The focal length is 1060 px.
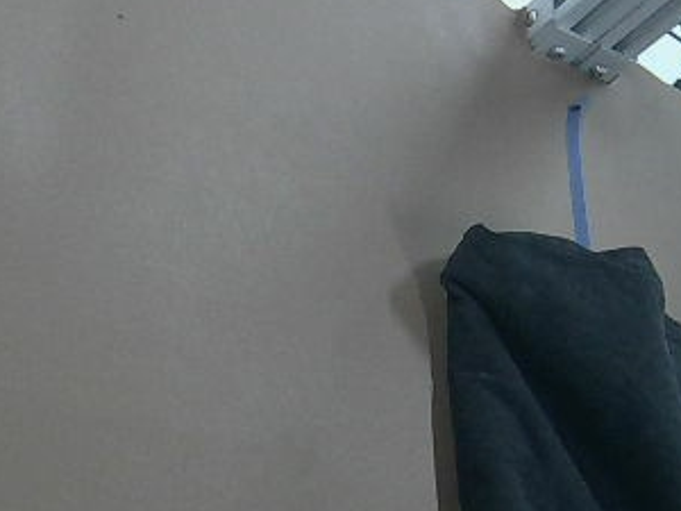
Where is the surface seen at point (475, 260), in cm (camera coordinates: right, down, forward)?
(6.5, 0.3, 51.9)

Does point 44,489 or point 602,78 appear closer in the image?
point 44,489

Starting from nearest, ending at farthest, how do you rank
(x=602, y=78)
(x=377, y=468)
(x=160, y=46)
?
(x=377, y=468) < (x=160, y=46) < (x=602, y=78)

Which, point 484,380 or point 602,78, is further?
point 602,78

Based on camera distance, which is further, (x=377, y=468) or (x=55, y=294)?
(x=377, y=468)

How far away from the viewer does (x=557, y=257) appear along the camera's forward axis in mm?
548

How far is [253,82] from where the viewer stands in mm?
521

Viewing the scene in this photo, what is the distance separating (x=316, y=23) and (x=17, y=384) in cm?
27.0

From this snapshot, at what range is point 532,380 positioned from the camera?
0.512 m

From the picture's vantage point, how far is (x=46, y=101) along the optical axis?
1.478ft

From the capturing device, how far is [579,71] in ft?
2.204

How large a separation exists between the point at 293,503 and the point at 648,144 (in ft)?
1.209

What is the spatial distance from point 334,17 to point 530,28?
0.139 meters

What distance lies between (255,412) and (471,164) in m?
0.213

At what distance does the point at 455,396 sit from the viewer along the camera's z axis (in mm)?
497

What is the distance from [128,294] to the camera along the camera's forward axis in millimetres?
429

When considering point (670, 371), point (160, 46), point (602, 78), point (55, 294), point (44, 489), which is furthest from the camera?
point (602, 78)

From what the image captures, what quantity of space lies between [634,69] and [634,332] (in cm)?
23.2

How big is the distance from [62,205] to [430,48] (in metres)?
0.257

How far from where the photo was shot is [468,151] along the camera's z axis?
0.587 m

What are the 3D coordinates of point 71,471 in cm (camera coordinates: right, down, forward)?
(-10.0, 8.0, 38.1)

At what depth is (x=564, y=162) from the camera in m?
0.627

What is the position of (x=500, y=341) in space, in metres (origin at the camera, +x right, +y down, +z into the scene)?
(0.076, 0.042, 0.515)
